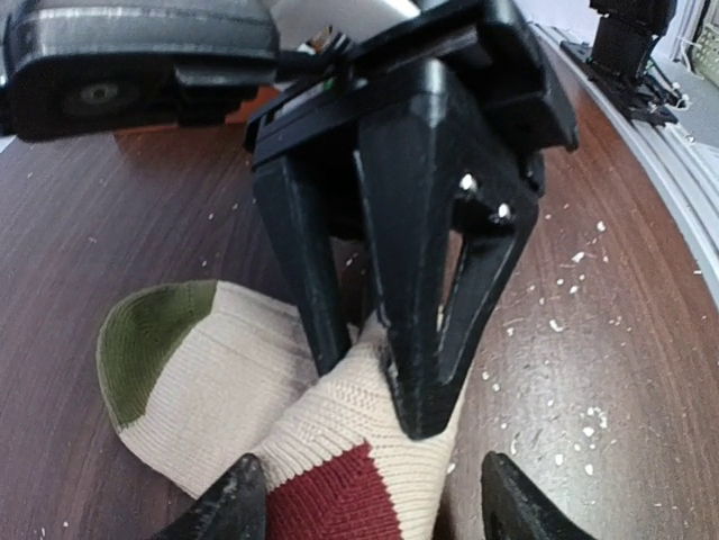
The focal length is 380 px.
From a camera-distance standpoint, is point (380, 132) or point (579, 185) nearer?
point (380, 132)

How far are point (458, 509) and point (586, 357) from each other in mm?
81

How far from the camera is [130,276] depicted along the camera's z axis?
0.566 feet

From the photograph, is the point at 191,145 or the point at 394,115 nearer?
the point at 394,115

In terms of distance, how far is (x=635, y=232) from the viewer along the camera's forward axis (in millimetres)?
180

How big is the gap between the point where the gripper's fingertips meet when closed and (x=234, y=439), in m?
0.050

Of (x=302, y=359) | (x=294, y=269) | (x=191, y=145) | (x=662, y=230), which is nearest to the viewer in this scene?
(x=294, y=269)

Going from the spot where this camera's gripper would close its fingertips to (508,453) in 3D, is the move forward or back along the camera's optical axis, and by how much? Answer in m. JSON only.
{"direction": "forward", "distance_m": 0.024}

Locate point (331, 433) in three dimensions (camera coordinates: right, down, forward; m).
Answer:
(-0.009, 0.036, 0.084)

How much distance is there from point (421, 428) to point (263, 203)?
0.248 ft

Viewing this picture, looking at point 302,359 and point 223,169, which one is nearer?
point 302,359

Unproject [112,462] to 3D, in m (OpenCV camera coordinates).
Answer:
(-0.102, 0.073, 0.115)

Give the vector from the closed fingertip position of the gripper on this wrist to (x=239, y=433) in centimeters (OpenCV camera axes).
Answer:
(-4.4, -0.1, 2.1)

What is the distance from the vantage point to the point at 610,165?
21.9 cm

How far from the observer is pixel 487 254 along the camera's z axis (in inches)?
4.08

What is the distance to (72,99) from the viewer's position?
0.045 m

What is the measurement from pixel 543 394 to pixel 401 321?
3.34 inches

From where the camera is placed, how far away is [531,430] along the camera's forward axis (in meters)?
0.122

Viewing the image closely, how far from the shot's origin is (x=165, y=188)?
217mm

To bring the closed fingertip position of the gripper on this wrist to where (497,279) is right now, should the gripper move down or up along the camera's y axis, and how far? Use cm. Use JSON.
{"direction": "up", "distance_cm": 5.3}

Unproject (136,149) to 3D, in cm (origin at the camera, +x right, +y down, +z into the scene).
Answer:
(-18.9, -10.6, 25.4)

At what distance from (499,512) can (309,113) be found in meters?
0.114

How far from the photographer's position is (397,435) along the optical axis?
8.3cm

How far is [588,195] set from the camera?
200mm

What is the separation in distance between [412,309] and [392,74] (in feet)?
0.168

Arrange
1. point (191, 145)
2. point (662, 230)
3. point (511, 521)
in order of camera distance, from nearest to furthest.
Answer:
1. point (511, 521)
2. point (662, 230)
3. point (191, 145)

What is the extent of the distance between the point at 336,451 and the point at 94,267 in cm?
18.5
